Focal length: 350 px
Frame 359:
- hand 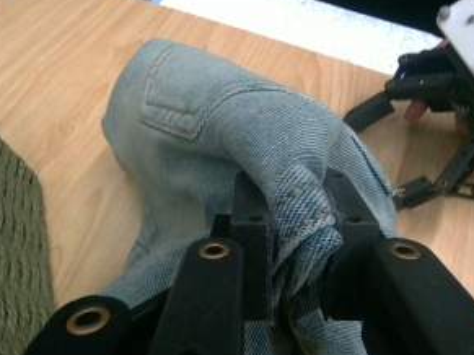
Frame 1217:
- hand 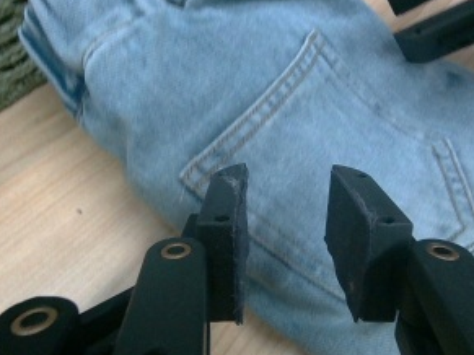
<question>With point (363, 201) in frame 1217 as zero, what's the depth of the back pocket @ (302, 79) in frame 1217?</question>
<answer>The back pocket @ (302, 79) in frame 1217 sits 3.0 inches further back.</answer>
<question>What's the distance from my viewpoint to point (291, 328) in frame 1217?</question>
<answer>I'd say 5.5 inches.</answer>
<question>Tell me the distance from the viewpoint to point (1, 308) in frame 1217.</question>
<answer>Somewhere near 6.0 inches.</answer>
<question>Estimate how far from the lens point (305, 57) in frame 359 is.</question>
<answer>The camera is 14.0 inches from point (305, 57) in frame 359.</answer>
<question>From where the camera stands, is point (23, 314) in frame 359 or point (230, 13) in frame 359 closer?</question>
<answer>That's point (23, 314) in frame 359.</answer>
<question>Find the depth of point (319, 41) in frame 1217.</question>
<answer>It's about 6.6 inches away.</answer>
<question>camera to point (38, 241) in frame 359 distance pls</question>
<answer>The camera is 9.4 inches from point (38, 241) in frame 359.</answer>
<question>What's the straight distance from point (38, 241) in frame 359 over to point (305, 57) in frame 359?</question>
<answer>Roughly 11.1 inches.</answer>
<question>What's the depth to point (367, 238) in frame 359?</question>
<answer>3.1 inches.</answer>
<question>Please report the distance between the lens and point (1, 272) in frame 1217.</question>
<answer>Estimated at 6.3 inches.</answer>
